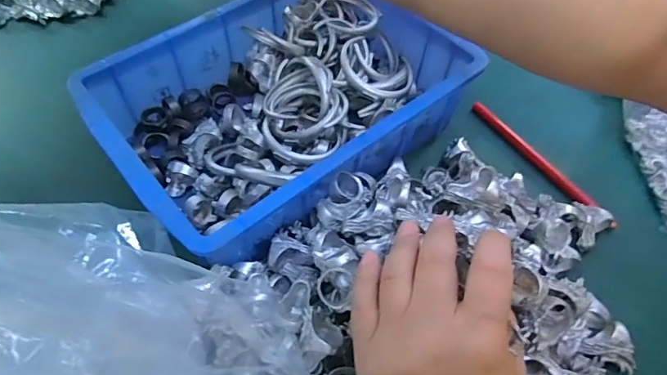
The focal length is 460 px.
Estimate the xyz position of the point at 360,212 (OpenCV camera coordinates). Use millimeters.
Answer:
(20, 19, 340)

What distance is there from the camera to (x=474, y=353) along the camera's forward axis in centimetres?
21.1

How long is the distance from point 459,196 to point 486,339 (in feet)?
0.407

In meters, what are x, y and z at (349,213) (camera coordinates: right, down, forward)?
(0.012, 0.020, 0.345)

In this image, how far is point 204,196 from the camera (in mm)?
377

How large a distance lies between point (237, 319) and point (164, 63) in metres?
0.242

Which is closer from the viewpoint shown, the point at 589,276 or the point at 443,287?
the point at 443,287

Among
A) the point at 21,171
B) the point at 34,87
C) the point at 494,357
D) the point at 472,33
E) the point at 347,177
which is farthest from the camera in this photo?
the point at 34,87

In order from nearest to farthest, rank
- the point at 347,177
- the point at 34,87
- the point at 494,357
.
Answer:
the point at 494,357 → the point at 347,177 → the point at 34,87

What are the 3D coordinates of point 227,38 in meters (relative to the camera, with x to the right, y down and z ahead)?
(-0.101, -0.142, 0.439)

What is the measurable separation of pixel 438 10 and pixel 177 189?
254 mm

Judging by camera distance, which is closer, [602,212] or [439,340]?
[439,340]

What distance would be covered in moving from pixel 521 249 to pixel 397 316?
6.09 inches

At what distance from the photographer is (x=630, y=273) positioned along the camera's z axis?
0.390 m

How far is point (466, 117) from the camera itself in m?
0.474

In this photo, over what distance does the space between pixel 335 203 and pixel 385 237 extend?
5.3 centimetres

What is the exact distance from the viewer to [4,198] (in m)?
0.396

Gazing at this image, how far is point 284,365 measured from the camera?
0.965ft

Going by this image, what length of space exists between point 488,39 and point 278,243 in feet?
0.674

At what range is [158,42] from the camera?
0.395 m

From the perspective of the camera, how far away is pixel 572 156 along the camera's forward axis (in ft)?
1.491

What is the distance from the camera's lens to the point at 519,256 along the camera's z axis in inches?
13.28

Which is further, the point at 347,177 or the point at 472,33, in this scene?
the point at 347,177
